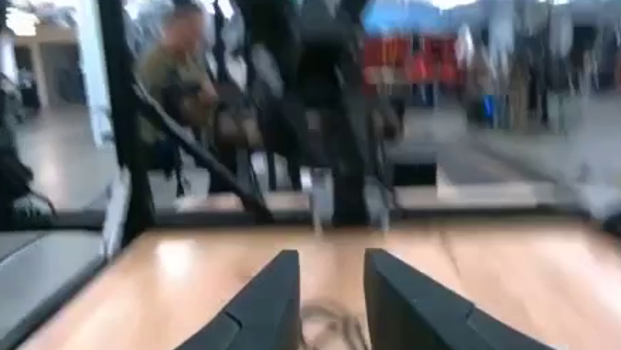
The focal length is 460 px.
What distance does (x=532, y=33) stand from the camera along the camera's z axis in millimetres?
5252

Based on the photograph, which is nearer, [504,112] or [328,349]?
[328,349]

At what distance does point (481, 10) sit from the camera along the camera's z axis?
5.21 meters

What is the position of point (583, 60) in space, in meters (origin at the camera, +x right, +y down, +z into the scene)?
(3.106, -1.305, 5.264)

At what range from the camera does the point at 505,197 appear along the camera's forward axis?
81.9 cm

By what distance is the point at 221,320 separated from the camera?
6.7 centimetres

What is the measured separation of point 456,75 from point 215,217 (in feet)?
16.84

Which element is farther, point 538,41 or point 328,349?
point 538,41

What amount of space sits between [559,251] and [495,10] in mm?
5278

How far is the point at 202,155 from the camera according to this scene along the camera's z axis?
29.23 inches

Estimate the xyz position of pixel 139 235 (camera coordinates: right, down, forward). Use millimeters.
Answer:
(-289, 102, 749)

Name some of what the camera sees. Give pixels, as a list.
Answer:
- dark cable (340, 349)

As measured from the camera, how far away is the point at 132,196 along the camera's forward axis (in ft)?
2.46

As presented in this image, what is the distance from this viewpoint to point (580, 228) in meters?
0.71

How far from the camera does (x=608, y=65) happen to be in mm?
5223

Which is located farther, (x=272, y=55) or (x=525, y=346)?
(x=272, y=55)

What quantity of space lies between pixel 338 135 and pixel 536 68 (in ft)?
18.75

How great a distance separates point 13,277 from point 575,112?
575.9 centimetres
